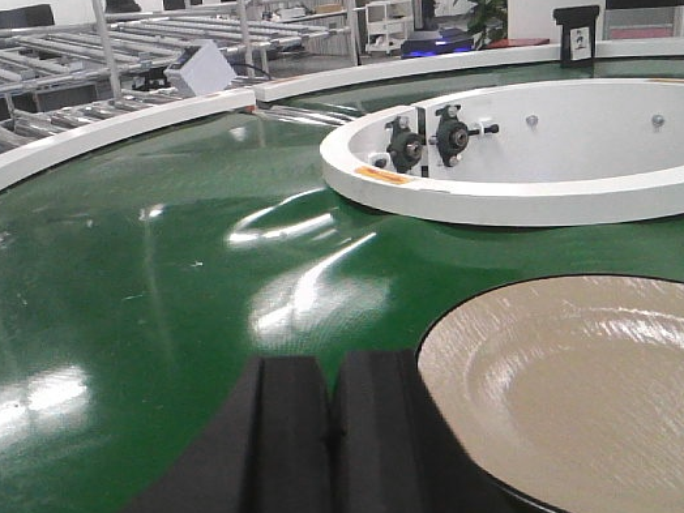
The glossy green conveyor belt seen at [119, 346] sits 48.3 centimetres from the camera.
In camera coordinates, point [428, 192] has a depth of 64.6 centimetres.
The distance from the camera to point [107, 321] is 52.3 centimetres.
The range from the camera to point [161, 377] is 43.5 centimetres.
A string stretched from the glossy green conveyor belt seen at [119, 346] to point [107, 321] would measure 4.9 centimetres.
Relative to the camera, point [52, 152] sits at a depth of 106.7 centimetres.
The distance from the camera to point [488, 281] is 52.0 centimetres.
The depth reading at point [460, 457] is 9.2 centimetres.
